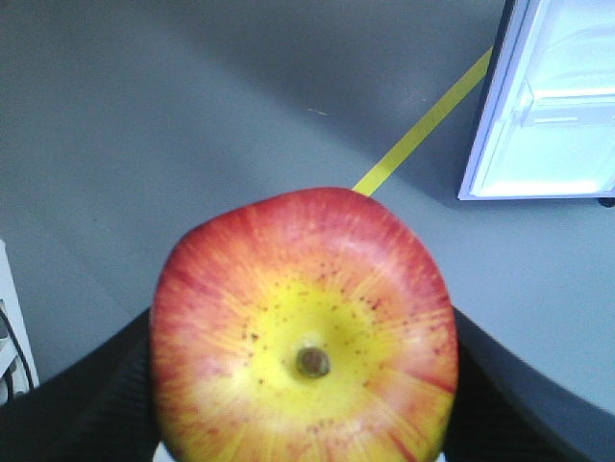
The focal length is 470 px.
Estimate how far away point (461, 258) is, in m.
1.209
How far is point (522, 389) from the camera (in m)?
0.083
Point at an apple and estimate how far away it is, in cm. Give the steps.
Pixel: (304, 334)
Edge pixels: (151, 324), (454, 324)
Size in pixels = 454 - 151 = 303 px
True size ≈ 6.3 cm
Depth = focal length · true size / size in pixels = 470 · 6.3 / 303 = 9.8 cm
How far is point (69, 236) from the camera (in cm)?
140.5
